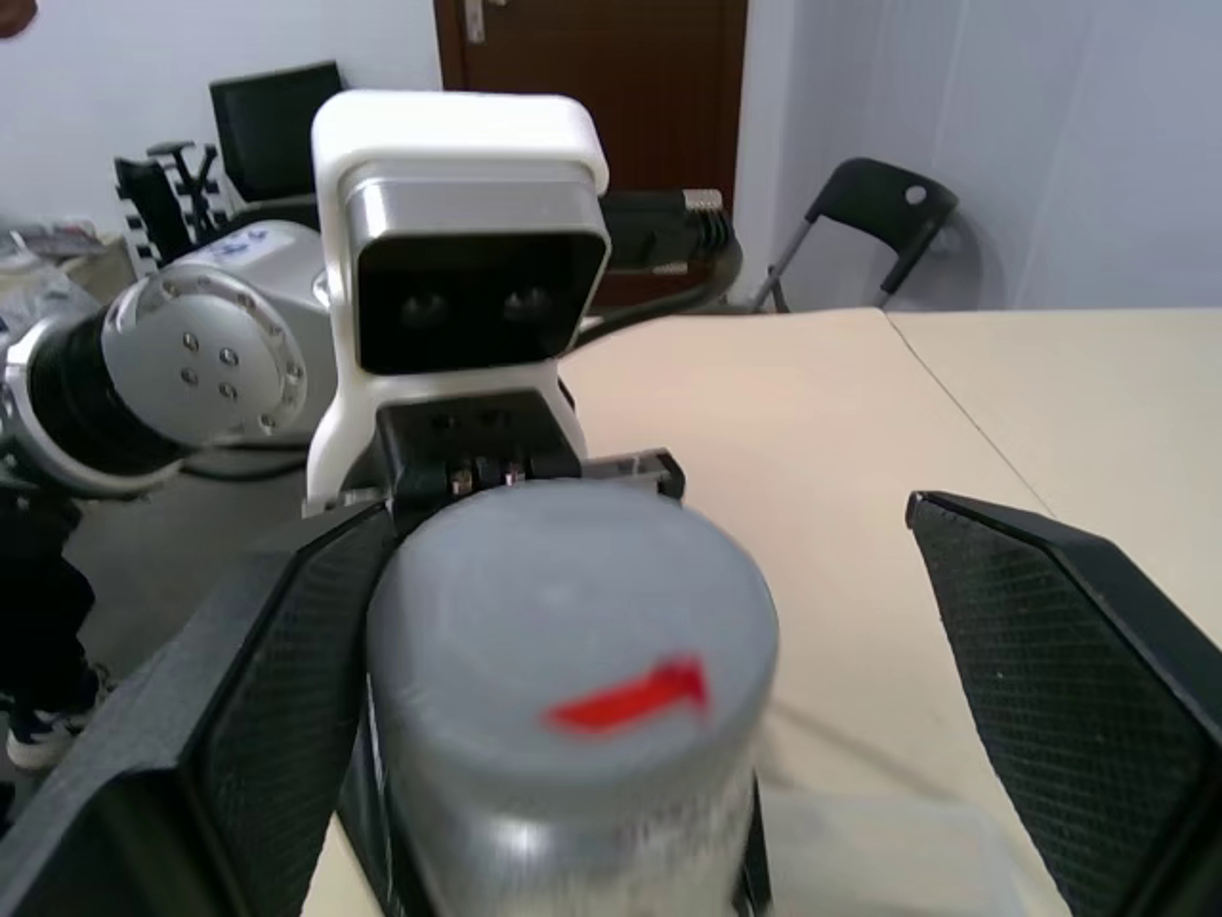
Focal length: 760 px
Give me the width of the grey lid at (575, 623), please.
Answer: 4.6 centimeters
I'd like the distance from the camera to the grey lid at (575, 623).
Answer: 8.3 centimeters
